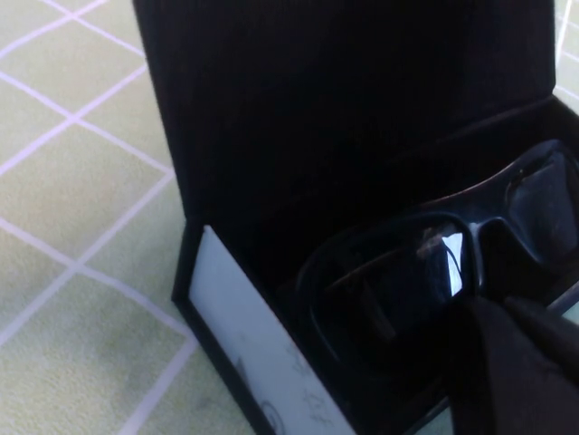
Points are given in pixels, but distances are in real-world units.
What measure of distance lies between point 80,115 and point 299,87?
101 mm

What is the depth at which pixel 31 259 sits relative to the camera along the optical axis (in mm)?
151

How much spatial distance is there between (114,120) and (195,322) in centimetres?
8.5

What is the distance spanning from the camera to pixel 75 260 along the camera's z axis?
0.154m

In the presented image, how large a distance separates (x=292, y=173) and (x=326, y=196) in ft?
0.053

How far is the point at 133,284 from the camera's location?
153mm

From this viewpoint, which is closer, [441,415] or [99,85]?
[441,415]

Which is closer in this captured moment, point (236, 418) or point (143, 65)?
point (236, 418)

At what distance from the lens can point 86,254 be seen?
0.156 meters

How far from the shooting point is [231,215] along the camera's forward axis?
0.428 ft

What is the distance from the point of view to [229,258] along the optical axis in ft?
0.391

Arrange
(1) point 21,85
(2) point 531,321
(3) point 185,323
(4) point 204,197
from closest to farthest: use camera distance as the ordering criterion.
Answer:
1. (2) point 531,321
2. (4) point 204,197
3. (3) point 185,323
4. (1) point 21,85

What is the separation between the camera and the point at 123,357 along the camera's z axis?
0.457 feet

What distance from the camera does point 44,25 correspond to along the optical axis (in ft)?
0.707

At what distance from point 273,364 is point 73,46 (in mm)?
157

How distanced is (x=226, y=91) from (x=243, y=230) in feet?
0.127

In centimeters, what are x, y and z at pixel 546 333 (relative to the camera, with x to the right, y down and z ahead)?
(4.5, 1.9, 9.5)

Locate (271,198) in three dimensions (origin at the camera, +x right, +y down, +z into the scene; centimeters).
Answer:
(-0.4, -0.7, 13.6)

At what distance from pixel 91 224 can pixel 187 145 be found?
0.066m

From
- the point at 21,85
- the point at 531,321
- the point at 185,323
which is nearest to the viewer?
the point at 531,321

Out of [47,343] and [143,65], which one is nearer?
[47,343]

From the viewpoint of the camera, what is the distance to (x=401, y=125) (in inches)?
6.05

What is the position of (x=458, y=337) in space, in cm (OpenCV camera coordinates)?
(3.3, 2.2, 10.6)
